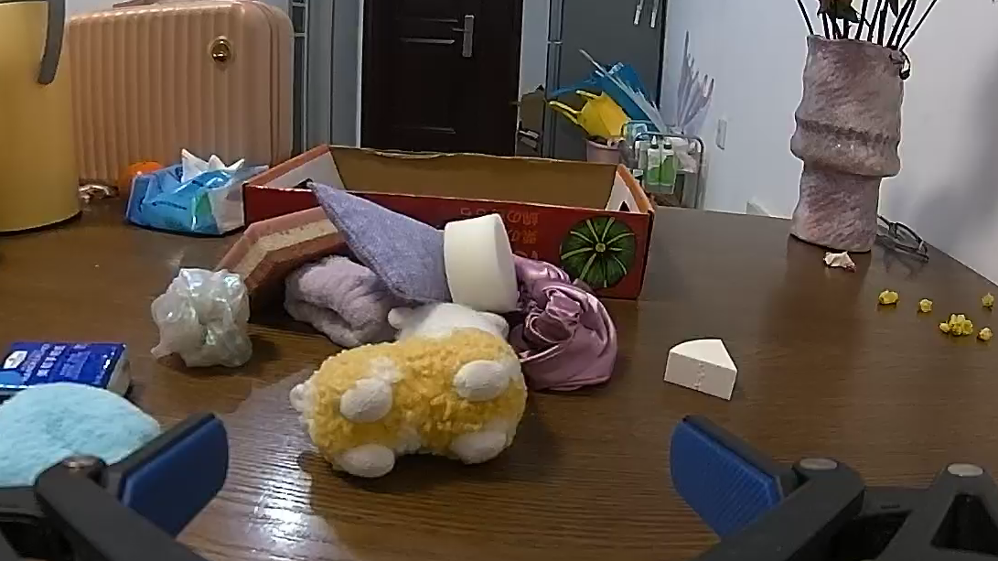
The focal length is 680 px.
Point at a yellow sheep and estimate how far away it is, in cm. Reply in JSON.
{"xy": [417, 401], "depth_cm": 29.1}
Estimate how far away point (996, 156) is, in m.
0.622
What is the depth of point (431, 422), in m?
0.292
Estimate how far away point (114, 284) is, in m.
0.506
